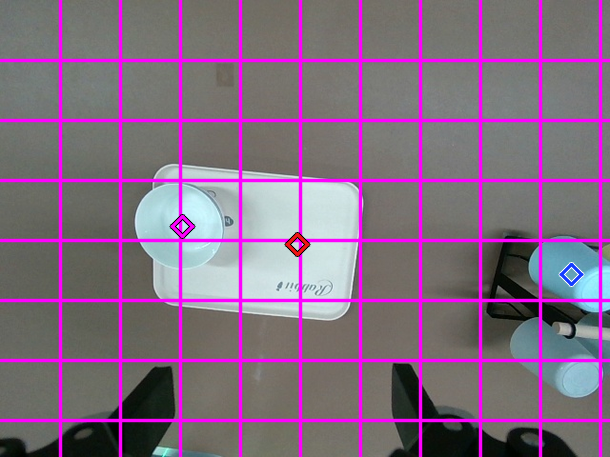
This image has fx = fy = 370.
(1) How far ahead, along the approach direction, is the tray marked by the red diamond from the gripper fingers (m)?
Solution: 0.396
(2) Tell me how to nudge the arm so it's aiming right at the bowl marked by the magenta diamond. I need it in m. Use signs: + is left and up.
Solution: (0.173, 0.037)
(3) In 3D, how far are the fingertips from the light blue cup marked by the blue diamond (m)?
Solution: 0.401
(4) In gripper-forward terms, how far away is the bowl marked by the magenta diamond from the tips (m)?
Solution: 0.377
